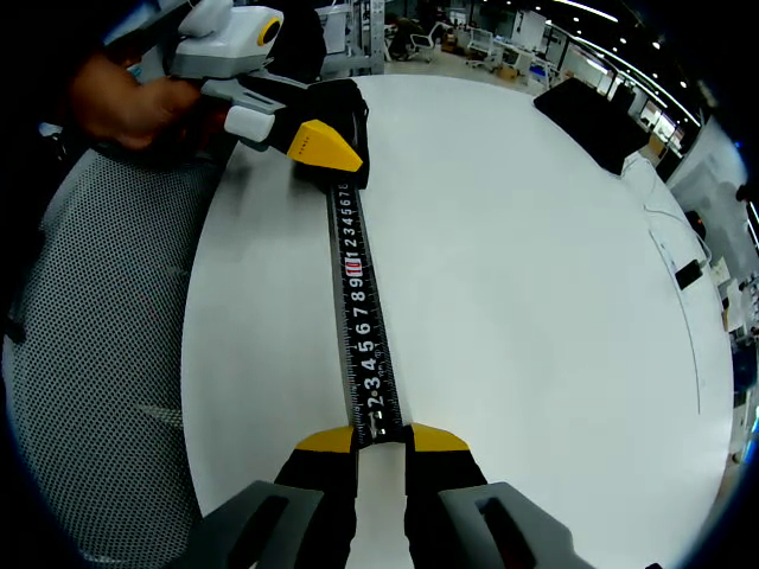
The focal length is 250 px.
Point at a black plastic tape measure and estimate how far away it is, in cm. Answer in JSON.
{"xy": [368, 368], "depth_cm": 11.7}
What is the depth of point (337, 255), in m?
0.148
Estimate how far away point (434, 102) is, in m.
0.279
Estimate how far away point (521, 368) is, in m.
0.139
